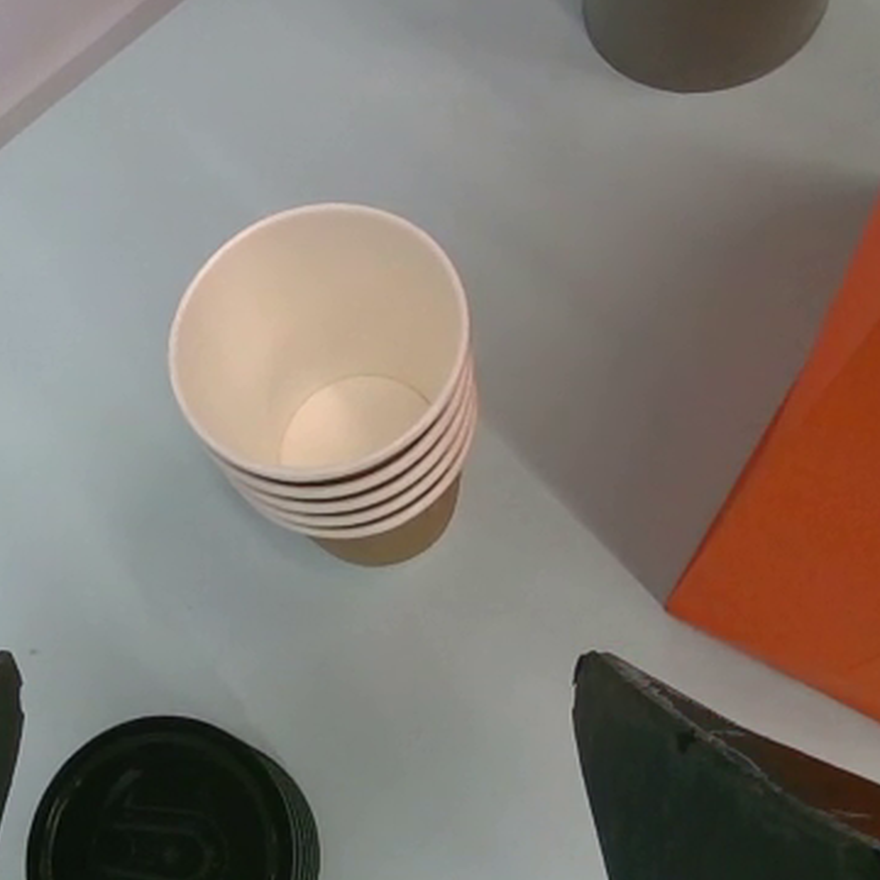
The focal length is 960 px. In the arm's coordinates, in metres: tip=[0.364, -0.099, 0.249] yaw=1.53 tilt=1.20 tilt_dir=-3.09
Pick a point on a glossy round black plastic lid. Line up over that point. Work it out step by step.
Glossy round black plastic lid: pixel (174, 842)
Spot straight below the gripper: (441, 796)
Gap right in the image ≈ -0.083 m
Gap up in the image ≈ -0.018 m
Image right, in the arm's axes = (cos(yaw), sin(yaw)) = (cos(1.53), sin(1.53)) = (0.041, 0.999)
Image up, in the arm's axes = (-sin(yaw), cos(yaw)) = (-0.999, 0.041)
Move = gap right × image right + gap up × image up = -0.083 × (0.041, 0.999) + (-0.018) × (-0.999, 0.041) = (0.015, -0.084) m
New position = tip + move = (0.364, -0.099) + (0.015, -0.084) = (0.379, -0.183) m
Length of the move = √(0.015² + (-0.084)²) = 0.085 m
Lined up already (within 0.02 m)? 0.085 ≥ 0.02, so no
